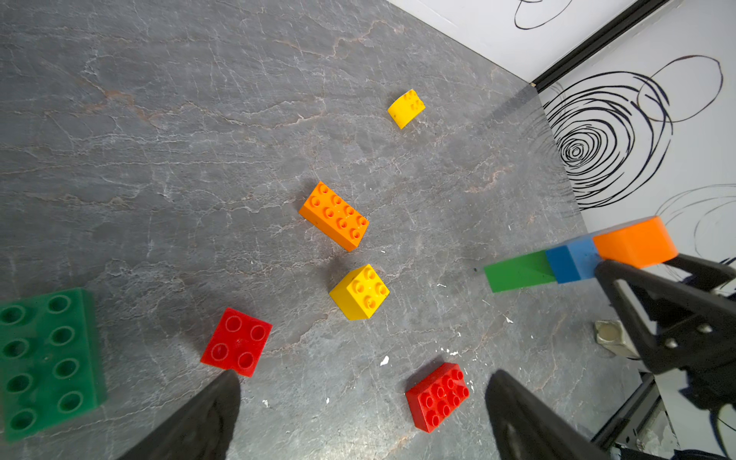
Depth estimate for the spot at (618, 341), please.
a) 45.7 cm
b) 26.6 cm
a) 45.7 cm
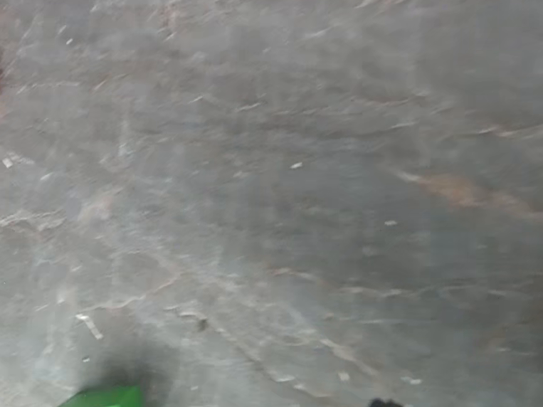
Depth estimate for the spot at (496, 152), please.
a) 24.6 cm
b) 14.9 cm
a) 24.6 cm
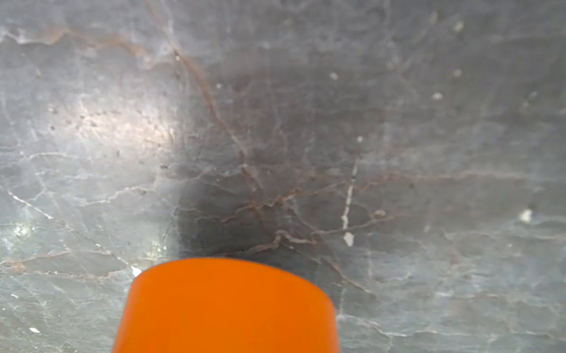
Depth estimate for the spot at (300, 146), please.
a) 13.3 cm
b) 8.9 cm
c) 6.0 cm
b) 8.9 cm
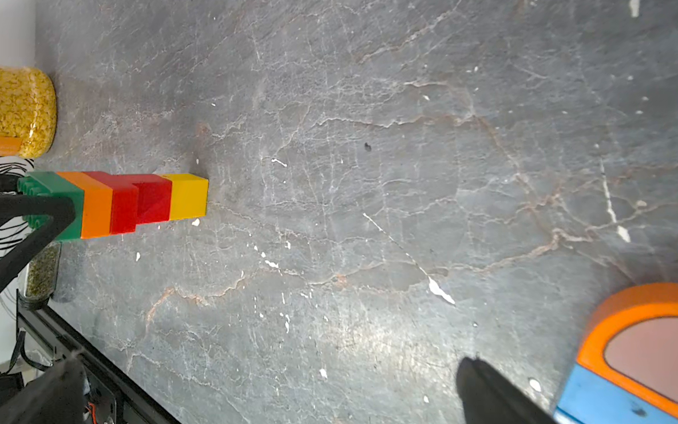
Depth estimate for the spot at (404, 369), please.
a) 90.1 cm
b) 13.1 cm
c) 24.9 cm
d) 47.4 cm
c) 24.9 cm
